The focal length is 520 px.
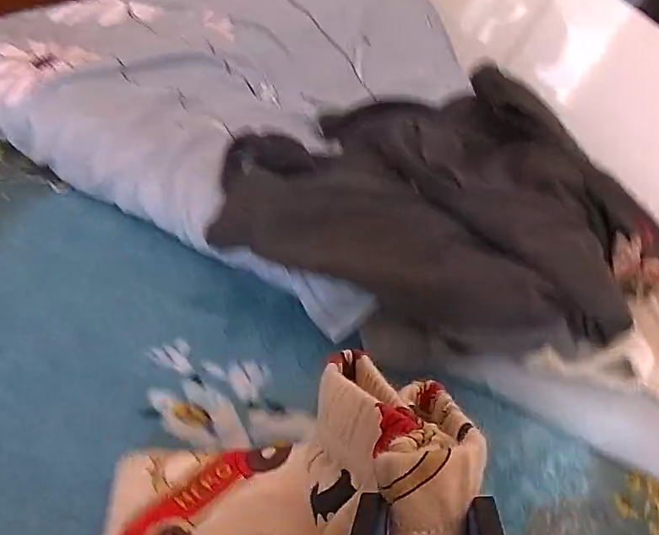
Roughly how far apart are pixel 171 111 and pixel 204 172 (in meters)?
0.113

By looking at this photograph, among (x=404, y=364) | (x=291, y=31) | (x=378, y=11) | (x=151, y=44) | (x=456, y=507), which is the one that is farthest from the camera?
(x=378, y=11)

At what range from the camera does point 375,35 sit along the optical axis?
86.4 cm

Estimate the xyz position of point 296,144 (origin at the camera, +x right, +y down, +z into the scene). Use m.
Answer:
(-0.031, -0.111, 0.462)

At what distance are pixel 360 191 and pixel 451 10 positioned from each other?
1261 millimetres

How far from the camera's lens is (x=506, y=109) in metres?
0.476

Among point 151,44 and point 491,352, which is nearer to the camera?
point 491,352

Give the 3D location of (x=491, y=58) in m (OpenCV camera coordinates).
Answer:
(0.460, -0.661, 1.457)

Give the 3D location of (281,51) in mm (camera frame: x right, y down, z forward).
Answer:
(-81, -329, 744)

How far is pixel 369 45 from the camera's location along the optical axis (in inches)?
33.61

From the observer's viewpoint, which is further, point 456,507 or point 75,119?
point 75,119

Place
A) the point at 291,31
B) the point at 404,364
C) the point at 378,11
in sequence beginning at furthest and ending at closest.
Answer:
the point at 378,11 → the point at 291,31 → the point at 404,364

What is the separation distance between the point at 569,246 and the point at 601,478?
23.1 cm

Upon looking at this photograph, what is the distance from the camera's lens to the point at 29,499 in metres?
0.237

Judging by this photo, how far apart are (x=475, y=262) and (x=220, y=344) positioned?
0.676 ft

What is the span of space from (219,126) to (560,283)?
377 millimetres

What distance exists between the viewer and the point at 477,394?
44.6 centimetres

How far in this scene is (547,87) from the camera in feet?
4.758

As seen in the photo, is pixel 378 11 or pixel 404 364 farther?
pixel 378 11

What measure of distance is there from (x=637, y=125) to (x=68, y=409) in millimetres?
1680

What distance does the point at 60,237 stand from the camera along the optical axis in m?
0.406

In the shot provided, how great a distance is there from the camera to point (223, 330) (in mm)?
399

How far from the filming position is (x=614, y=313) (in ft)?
1.270
